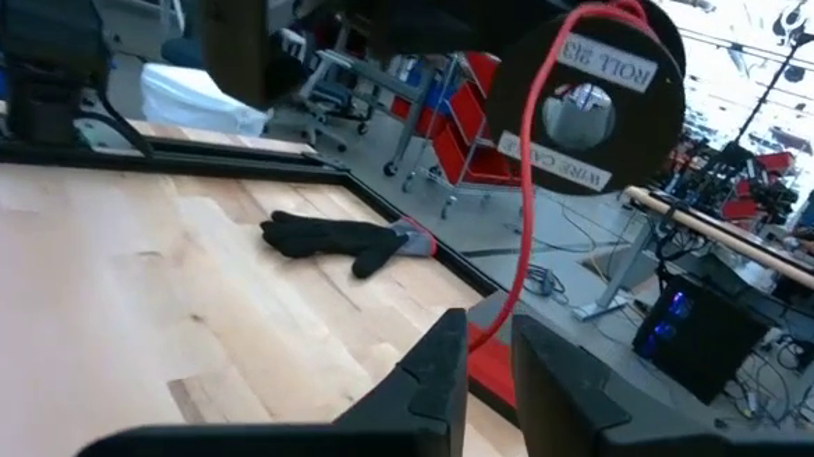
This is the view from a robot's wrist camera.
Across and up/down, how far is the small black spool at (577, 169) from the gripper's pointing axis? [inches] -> 1.5 inches right and 1.0 inches up.
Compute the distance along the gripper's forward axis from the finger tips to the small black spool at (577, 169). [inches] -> Around 3.0 inches.
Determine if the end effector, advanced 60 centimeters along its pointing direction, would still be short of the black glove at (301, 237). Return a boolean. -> False
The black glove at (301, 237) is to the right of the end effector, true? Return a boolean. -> False
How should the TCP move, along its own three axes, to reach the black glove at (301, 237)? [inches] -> 6.6 inches left, 3.9 inches down and 14.3 inches forward.
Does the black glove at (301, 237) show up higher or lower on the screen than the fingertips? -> Higher.
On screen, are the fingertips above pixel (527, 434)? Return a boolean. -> True.
